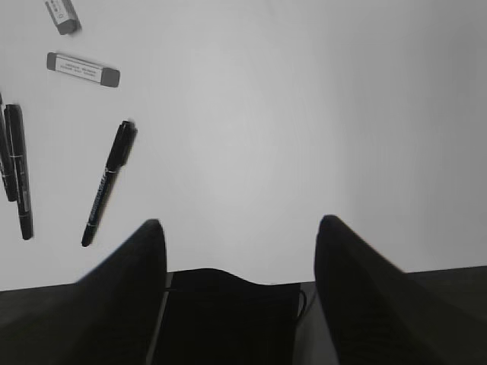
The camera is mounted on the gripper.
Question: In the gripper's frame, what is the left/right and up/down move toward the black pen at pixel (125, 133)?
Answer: Aligning the claw with the black pen at pixel (125, 133) in the tool frame takes 9.9 centimeters left and 3.6 centimeters down.

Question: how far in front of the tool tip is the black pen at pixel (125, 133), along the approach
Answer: Estimated 22.0 centimeters.

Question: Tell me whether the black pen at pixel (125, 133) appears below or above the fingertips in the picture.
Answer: In the picture, the black pen at pixel (125, 133) is above the fingertips.

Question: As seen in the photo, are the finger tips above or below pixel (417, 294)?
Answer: The finger tips appear above pixel (417, 294) in the photo.

